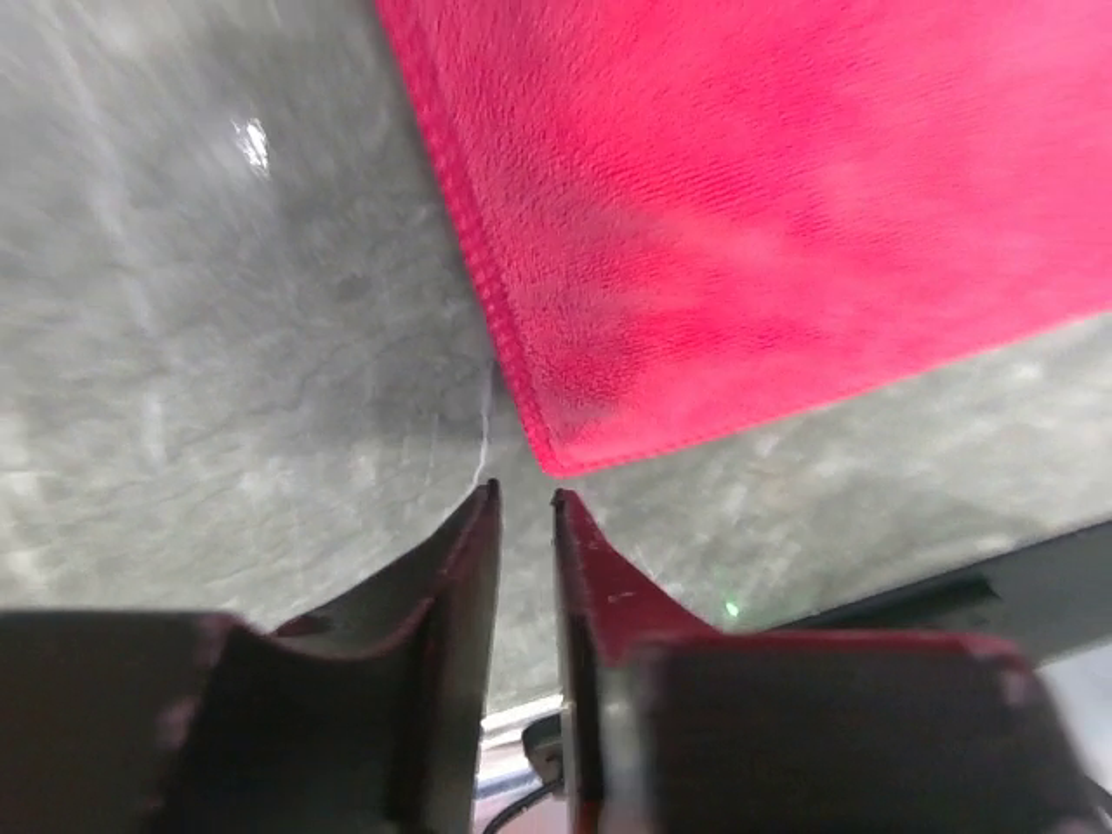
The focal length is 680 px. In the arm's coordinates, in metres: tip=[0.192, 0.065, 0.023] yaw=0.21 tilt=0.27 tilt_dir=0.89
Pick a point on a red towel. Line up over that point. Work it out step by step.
Red towel: pixel (739, 212)
Where the gripper would land: (511, 438)
Gap right in the image ≈ 0.046 m
Gap up in the image ≈ 0.055 m
Image right, in the arm's axes = (cos(yaw), sin(yaw)) = (cos(0.21), sin(0.21)) = (0.978, 0.208)
Image up, in the arm's axes = (-sin(yaw), cos(yaw)) = (-0.208, 0.978)
Move = gap right × image right + gap up × image up = 0.046 × (0.978, 0.208) + 0.055 × (-0.208, 0.978) = (0.034, 0.063) m
New position = tip + move = (0.192, 0.065) + (0.034, 0.063) = (0.226, 0.128) m
Distance to move = √(0.034² + 0.063²) = 0.072 m
Lined up before moving (within 0.02 m)? 0.072 ≥ 0.02, so no
